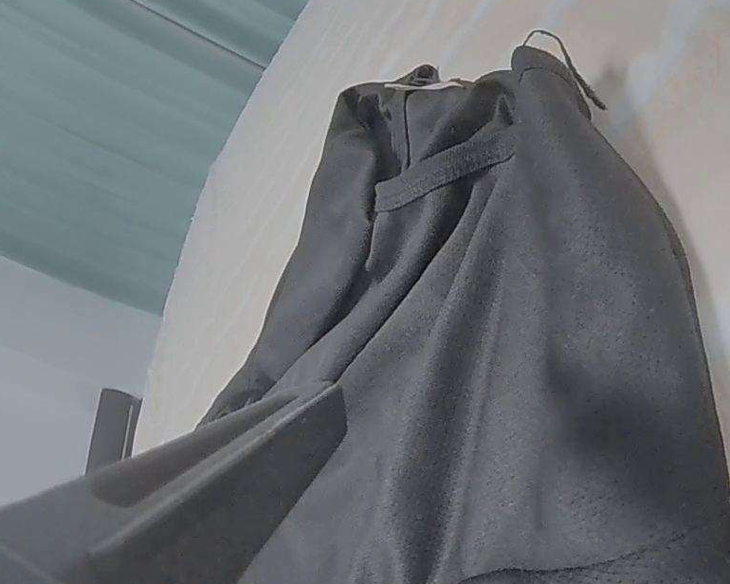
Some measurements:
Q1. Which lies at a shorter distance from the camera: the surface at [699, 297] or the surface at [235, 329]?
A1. The surface at [699, 297]

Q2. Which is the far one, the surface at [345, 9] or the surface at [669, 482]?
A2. The surface at [345, 9]

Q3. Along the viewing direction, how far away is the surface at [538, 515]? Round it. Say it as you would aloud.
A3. Eleven centimetres

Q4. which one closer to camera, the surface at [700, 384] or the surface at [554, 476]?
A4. The surface at [700, 384]

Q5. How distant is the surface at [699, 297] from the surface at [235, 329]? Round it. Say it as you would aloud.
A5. Forty-eight centimetres

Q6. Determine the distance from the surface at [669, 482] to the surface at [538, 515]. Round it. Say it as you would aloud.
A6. Three centimetres

